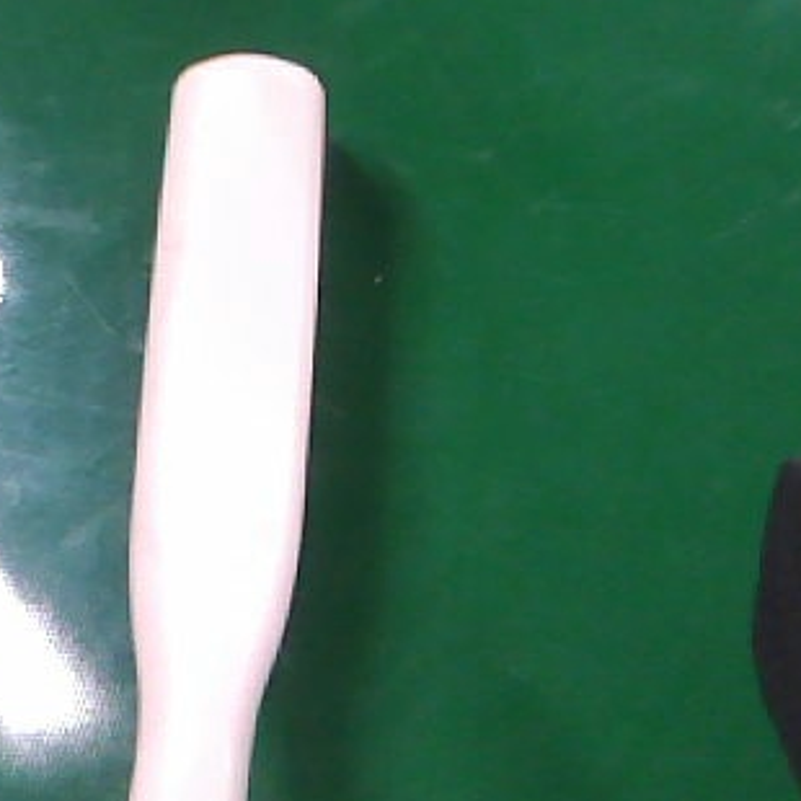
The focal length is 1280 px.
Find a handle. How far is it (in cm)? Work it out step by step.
Pixel: (239, 241)
Edges: (134, 474), (302, 486)
Span in the image = √((302 − 134)² + (486 − 474)²) = 168 px
Real span ≈ 3.7 cm
Distance = focal length × real span / span in the image = 1280 × 3.7 / 168 = 28.2 cm
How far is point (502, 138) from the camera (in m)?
0.365
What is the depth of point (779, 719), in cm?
11.3
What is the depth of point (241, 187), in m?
0.301
